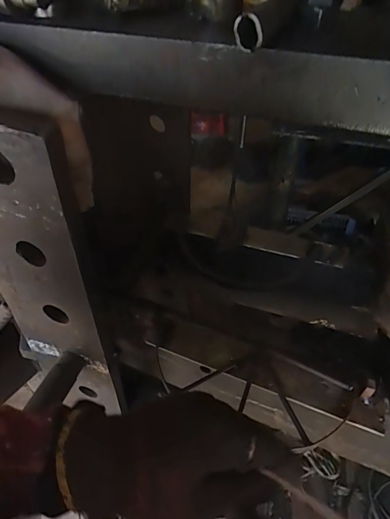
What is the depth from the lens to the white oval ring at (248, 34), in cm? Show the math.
Edge pixels: (248, 12), (248, 52)
Actual span parallel to the image plane: about 2.5 cm
Span in the image = 52 - 12 = 40 px
Focal length: about 370 px
Depth = focal length * actual span / span in the image = 370 * 2.5 / 40 = 23.1 cm
